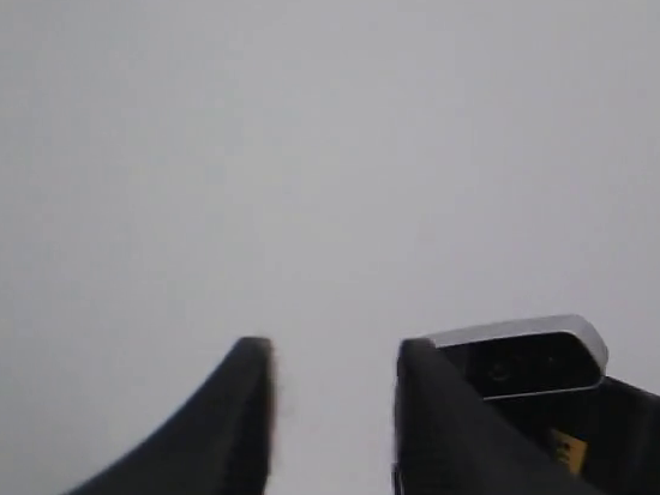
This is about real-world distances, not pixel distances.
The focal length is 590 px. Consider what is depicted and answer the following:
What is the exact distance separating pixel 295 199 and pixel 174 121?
13.0 cm

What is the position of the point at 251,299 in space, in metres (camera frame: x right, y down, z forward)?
(-0.072, 0.047, 0.546)

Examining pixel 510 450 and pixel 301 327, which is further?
pixel 301 327

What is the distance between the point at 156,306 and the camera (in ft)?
1.82

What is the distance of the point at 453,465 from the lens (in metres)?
0.08

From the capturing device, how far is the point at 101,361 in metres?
0.57

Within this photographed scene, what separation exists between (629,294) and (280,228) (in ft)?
1.00

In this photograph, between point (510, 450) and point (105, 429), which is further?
point (105, 429)

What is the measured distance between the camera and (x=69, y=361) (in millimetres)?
572

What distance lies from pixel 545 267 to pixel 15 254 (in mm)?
485

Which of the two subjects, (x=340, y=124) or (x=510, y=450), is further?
(x=340, y=124)

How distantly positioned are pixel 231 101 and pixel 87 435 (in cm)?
35.0

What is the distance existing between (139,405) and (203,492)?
1.786ft

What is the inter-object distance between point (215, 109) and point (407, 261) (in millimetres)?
218

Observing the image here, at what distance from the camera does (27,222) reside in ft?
1.82

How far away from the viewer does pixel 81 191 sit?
546 mm

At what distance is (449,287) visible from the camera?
52.7 centimetres

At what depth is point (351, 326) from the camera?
542 millimetres

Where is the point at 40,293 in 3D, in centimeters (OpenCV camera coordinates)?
(-27.4, 4.3, 56.4)

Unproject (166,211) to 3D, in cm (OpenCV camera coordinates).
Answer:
(-15.0, -3.3, 54.1)

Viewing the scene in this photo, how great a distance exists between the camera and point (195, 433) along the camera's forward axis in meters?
0.08
